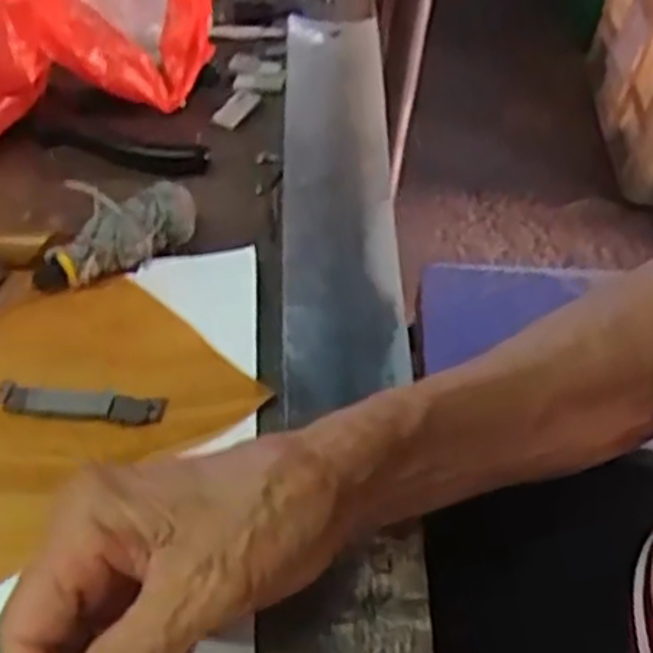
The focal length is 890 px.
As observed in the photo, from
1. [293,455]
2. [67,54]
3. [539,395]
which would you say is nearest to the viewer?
[293,455]

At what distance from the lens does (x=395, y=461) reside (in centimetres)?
27.8

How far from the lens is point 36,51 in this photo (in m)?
0.443

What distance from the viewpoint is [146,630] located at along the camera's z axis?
220 mm

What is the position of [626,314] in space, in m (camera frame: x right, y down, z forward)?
(0.107, -0.002, 0.352)

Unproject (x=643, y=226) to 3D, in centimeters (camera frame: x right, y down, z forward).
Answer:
(50.7, -15.0, 160.3)

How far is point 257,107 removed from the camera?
512 millimetres

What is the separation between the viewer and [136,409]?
346mm

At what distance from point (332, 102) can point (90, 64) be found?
0.132 meters

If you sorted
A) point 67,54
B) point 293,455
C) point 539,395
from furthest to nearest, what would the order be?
point 67,54, point 539,395, point 293,455

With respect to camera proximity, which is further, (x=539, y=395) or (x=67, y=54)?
(x=67, y=54)

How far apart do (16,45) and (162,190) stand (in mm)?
114

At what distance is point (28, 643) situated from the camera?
223 millimetres

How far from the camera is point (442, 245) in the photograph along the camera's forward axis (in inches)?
60.21

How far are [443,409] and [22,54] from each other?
0.292 meters

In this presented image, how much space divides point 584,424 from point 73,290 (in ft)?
0.723

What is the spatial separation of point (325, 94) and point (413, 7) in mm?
262

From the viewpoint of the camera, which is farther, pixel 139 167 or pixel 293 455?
pixel 139 167

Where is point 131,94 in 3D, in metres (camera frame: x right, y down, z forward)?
(-0.107, -0.122, 0.489)

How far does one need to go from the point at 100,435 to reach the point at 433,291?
913 mm

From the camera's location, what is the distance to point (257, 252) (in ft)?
1.345

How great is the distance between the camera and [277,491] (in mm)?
238
